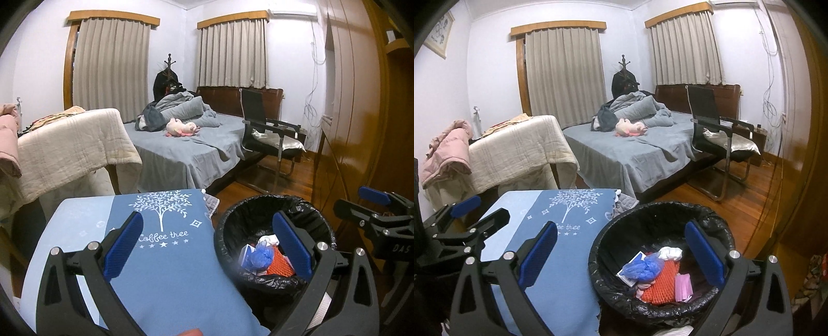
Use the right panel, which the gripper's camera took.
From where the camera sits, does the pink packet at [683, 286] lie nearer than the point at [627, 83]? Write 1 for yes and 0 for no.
1
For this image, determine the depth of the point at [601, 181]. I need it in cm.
~141.2cm
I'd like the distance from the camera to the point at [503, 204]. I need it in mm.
~568mm
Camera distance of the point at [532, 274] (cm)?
~7.3cm
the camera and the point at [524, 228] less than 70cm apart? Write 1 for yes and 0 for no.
1
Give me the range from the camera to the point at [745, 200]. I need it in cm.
~109.9cm
